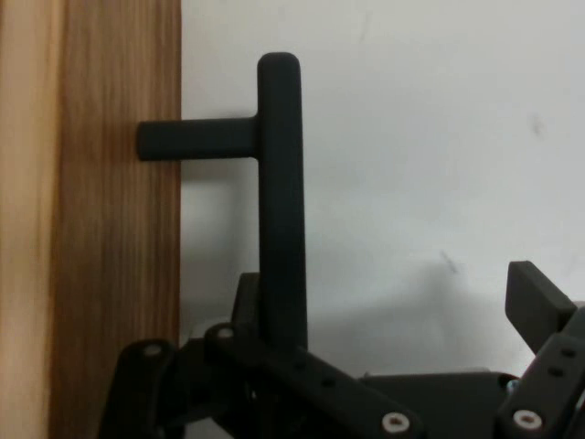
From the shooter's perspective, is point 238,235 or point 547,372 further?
point 238,235

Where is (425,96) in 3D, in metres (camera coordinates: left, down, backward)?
(-0.050, -0.046, -0.210)

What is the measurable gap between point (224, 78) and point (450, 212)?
0.329 feet

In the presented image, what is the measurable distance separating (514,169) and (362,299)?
7.3cm

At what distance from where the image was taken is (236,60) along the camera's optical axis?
218 mm

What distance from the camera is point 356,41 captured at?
0.707ft

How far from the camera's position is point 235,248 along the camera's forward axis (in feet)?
0.672

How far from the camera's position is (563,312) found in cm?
14.6

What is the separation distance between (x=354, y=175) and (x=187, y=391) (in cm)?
10.8

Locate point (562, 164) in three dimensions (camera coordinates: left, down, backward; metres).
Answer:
(-0.097, -0.020, -0.201)

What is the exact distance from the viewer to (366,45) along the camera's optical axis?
21.5 centimetres

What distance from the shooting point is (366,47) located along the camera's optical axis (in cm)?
21.5

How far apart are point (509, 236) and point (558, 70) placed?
0.215 ft

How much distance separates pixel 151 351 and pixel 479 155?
0.454 ft

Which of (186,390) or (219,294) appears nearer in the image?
(186,390)

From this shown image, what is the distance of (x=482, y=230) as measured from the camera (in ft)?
0.654

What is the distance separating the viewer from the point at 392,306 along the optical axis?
19.7 centimetres

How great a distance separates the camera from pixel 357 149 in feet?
0.682

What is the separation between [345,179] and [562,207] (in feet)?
0.254

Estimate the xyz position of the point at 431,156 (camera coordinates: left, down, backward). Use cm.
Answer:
(-5.1, -2.3, -20.5)

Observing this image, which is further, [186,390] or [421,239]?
[421,239]
